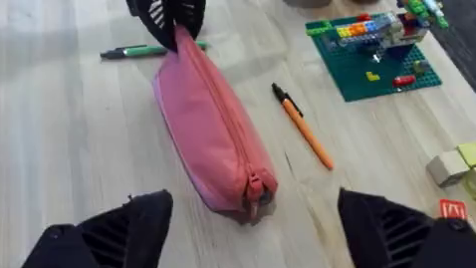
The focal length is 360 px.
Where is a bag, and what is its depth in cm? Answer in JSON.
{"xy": [216, 139], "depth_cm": 36.8}
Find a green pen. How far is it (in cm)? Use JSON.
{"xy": [143, 50], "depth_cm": 50.8}
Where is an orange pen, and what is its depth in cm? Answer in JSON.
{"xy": [283, 98], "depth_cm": 49.0}
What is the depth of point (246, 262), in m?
0.385
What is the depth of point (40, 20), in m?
0.529
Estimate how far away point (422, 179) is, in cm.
45.7
